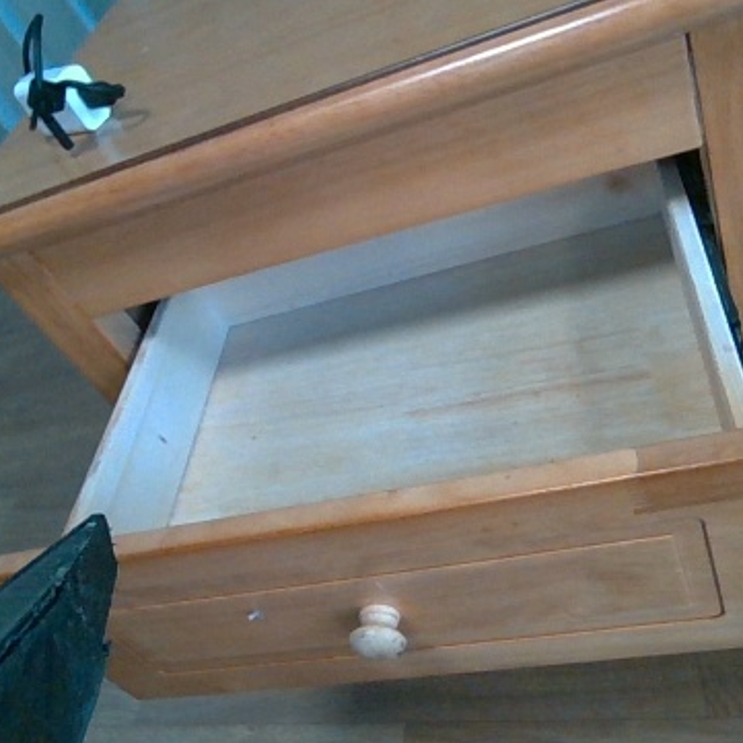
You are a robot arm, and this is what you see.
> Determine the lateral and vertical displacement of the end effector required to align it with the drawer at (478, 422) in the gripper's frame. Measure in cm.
Right by 5.4 centimetres, then down by 20.4 centimetres
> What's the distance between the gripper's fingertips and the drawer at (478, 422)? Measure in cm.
Around 37.9 centimetres
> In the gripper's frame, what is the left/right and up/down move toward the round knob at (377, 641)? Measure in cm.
Left by 0.5 centimetres, then down by 22.0 centimetres
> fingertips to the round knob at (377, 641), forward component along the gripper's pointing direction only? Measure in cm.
Around 17.1 centimetres
